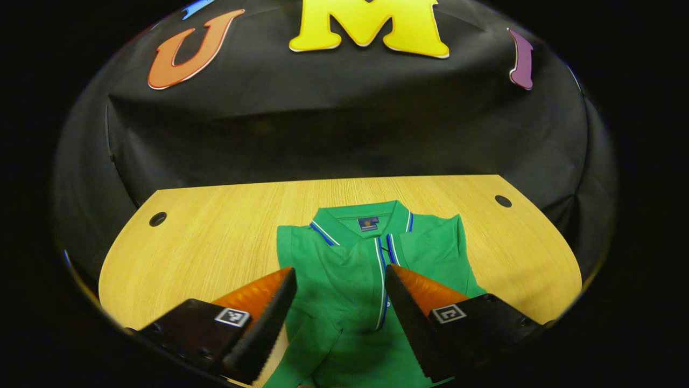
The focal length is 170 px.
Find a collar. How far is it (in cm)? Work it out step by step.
Pixel: (338, 235)
Edge pixels: (313, 228), (412, 218)
Size in the image = sqrt((412 - 313)^2 + (228 - 218)^2) = 100 px
Physical size ≈ 14.7 cm
Depth = focal length * physical size / size in the image = 170 * 14.7 / 100 = 25.0 cm
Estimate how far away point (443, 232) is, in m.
0.211
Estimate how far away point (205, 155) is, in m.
0.313
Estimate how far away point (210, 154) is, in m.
0.315
